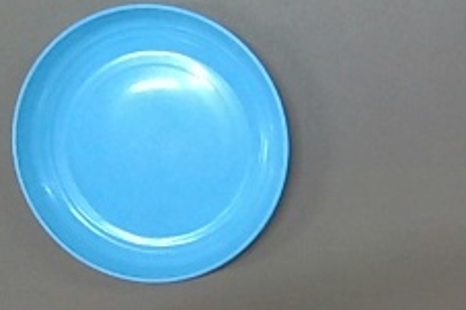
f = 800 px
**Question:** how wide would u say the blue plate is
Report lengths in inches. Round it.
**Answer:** 8 inches.

